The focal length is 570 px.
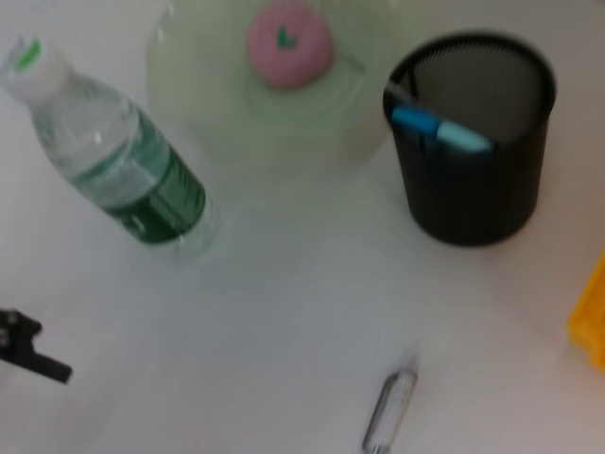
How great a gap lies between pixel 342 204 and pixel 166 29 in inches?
8.11

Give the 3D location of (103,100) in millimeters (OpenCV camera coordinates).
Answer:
(-111, -69, 311)

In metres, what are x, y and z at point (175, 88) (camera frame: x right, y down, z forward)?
(-0.102, -0.106, 0.438)

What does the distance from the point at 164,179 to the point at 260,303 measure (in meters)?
0.099

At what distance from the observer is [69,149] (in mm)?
309

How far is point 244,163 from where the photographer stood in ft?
1.416

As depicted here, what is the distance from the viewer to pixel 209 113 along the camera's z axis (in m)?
0.456

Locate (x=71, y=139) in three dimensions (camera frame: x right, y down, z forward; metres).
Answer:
(-0.126, -0.047, 0.307)

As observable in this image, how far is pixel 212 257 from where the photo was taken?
397mm

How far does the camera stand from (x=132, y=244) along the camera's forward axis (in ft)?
1.381

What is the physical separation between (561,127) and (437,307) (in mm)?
150

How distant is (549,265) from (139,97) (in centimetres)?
36.1

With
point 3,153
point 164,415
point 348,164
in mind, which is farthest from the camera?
point 3,153

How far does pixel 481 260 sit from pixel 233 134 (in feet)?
0.695

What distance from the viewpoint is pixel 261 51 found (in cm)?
43.0

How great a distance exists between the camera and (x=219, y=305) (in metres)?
0.377

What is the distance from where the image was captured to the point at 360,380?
0.330m

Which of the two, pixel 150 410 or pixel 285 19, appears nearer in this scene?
pixel 150 410

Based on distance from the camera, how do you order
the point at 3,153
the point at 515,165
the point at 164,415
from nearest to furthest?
1. the point at 515,165
2. the point at 164,415
3. the point at 3,153

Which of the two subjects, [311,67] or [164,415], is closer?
[164,415]

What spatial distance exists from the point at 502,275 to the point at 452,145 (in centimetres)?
10.2

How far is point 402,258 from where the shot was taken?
1.184ft

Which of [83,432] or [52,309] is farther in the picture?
[52,309]
